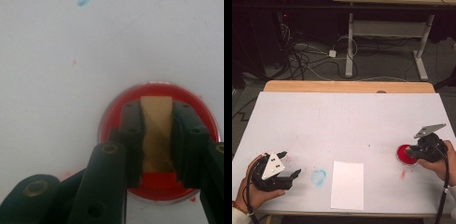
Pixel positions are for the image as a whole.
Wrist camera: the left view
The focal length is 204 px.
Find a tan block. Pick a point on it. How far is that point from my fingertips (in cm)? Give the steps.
Where the fingertips would meet: pixel (154, 123), depth ≈ 11.2 cm
Tan block: pixel (156, 133), depth ≈ 9.7 cm
Forward = object depth - fingertip depth = 9.7 - 11.2 = -1.5 cm
Right of the fingertips ≈ 0.0 cm
Down from the fingertips ≈ 0.4 cm
Distance = √(forward² + right² + down²) = √((-1.5)² + 0.0² + 0.4²) = 1.6 cm
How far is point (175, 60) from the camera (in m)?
0.16
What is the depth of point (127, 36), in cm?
16.8
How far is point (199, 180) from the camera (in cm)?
8.0
